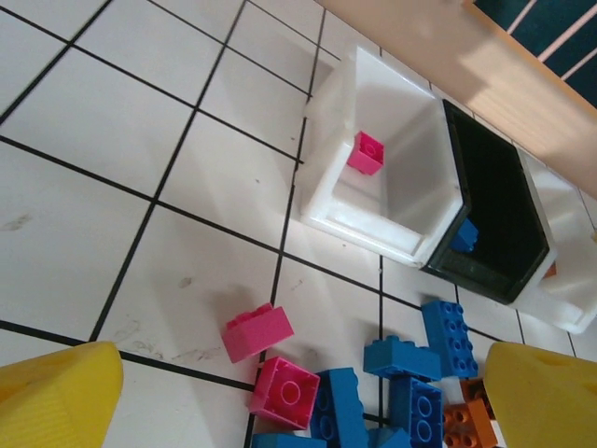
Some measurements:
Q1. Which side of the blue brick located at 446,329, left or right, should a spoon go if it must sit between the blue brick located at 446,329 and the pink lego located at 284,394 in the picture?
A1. Left

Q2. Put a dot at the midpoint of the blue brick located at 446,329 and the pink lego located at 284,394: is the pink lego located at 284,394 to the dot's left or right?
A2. Left

